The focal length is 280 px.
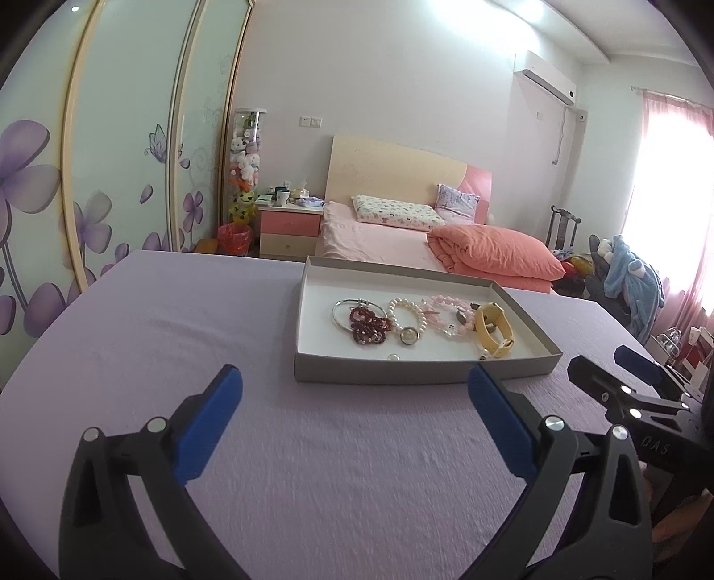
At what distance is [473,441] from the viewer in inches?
7.83

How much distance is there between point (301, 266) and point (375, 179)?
73.21 inches

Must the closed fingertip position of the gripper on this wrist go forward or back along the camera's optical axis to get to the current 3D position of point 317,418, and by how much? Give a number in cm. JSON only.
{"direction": "forward", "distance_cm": 7.4}

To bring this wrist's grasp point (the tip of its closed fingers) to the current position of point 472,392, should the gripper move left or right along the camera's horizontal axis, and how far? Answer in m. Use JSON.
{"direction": "right", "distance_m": 0.049}

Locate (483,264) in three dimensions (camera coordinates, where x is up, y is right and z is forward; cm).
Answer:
(12.4, 59.3, 118.0)

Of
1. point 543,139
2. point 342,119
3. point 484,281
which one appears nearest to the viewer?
point 484,281

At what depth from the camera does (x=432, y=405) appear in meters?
0.233

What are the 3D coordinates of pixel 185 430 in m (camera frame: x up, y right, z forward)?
(-0.040, -0.049, 0.061)

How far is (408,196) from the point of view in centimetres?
217.1

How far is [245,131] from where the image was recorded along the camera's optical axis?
64.48 inches

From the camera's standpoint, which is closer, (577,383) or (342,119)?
(577,383)

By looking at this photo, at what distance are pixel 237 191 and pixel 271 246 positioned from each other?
52.6 cm

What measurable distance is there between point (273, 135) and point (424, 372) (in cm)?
218.8

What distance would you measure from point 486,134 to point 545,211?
118.5 cm

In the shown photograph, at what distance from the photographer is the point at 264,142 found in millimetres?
1863

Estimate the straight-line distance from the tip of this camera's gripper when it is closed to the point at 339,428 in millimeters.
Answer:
102

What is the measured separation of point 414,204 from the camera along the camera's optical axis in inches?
83.93

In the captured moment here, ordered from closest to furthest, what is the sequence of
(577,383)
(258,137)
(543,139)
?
(577,383) < (258,137) < (543,139)

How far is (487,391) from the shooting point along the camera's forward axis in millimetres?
90

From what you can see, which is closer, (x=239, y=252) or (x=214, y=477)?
(x=214, y=477)

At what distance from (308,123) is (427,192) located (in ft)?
3.747

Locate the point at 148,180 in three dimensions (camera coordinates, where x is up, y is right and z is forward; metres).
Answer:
(0.525, -0.983, 0.949)

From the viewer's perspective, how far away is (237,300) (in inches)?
12.91

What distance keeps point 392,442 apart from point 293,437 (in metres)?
0.078

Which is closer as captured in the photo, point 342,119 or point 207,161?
point 207,161

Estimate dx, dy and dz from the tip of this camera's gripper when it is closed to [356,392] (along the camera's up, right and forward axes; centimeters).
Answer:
(-5.6, 0.1, 10.5)

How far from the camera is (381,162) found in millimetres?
2017
